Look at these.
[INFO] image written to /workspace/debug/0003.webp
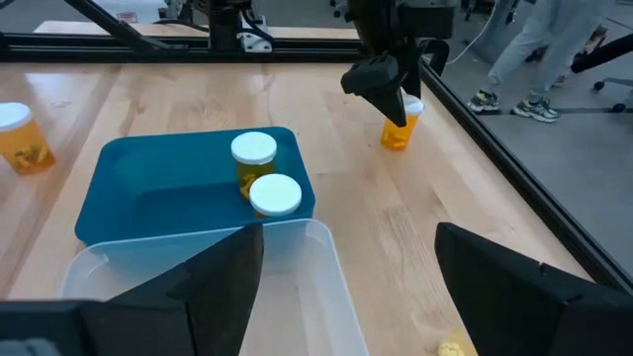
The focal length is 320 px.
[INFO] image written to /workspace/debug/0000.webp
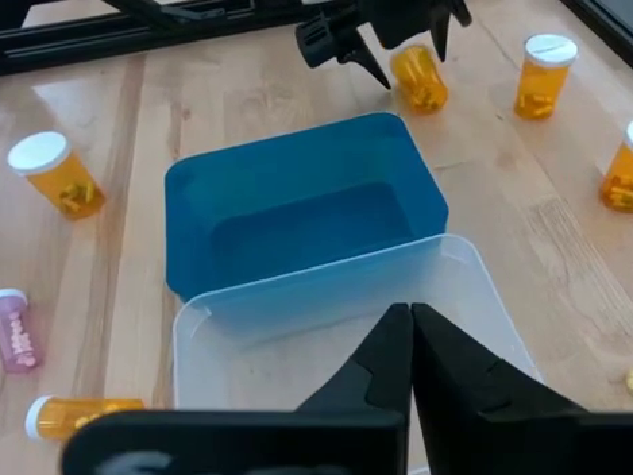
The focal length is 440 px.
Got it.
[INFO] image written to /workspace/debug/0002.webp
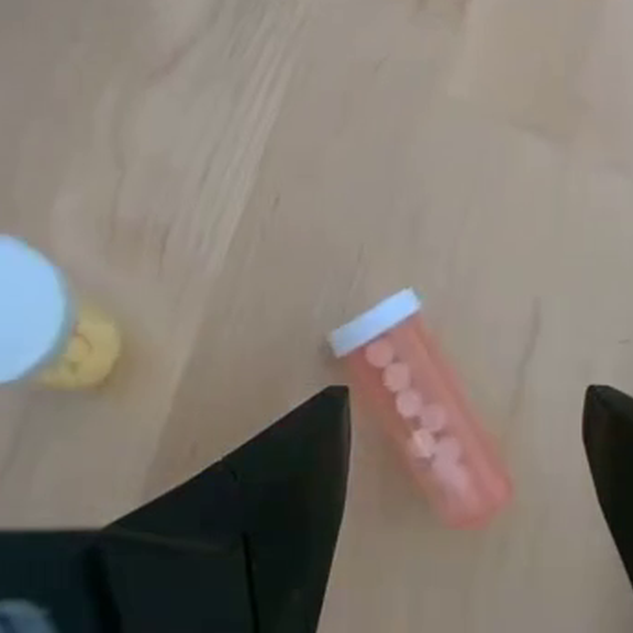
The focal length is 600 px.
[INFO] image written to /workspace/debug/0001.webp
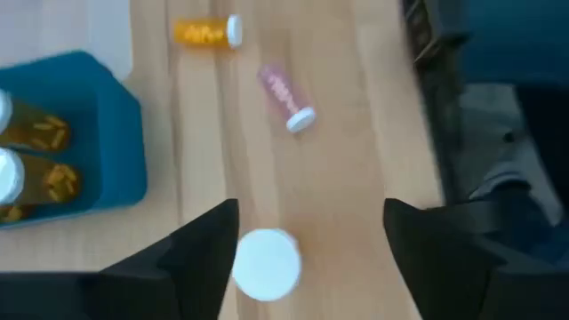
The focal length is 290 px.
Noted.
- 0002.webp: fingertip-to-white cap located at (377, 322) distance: 5.0 cm.
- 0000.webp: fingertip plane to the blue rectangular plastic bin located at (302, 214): 26.7 cm.
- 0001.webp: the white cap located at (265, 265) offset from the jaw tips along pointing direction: 5.5 cm.
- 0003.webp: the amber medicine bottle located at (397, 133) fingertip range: 34.7 cm.
